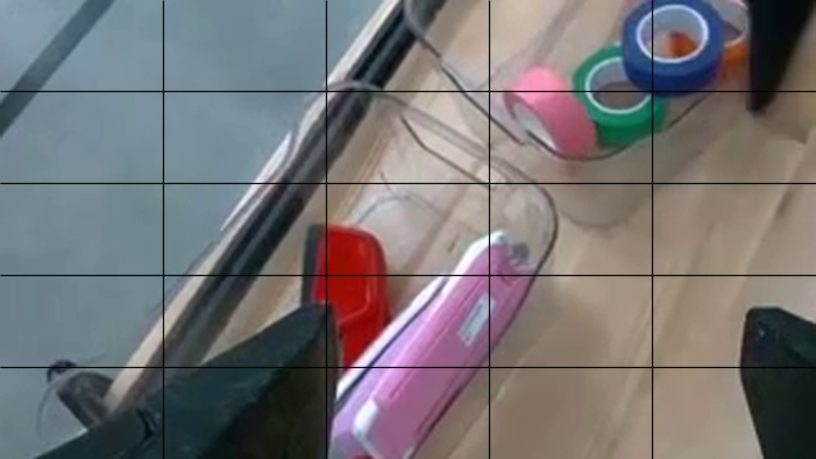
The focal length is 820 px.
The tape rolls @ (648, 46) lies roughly 0.42 m from the fingertips.
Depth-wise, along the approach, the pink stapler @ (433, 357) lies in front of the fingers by 0.25 m.
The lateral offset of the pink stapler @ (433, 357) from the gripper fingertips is 0.03 m to the left.
